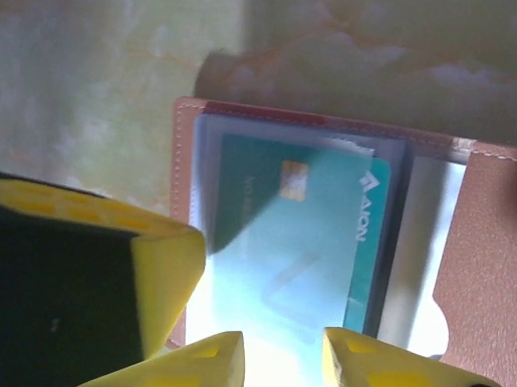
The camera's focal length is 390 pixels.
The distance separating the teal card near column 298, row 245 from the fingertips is 32 mm.
